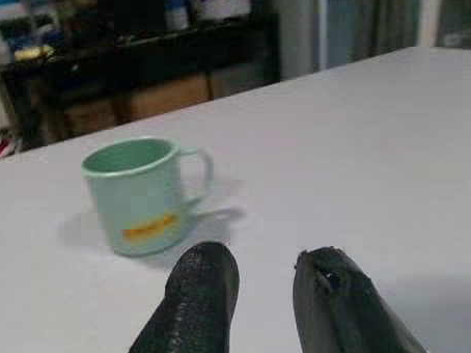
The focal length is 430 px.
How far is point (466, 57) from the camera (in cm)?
86.7
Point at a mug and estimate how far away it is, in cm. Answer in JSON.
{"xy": [132, 177], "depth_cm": 31.6}
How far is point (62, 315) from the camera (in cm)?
30.4
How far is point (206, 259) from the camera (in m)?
0.084
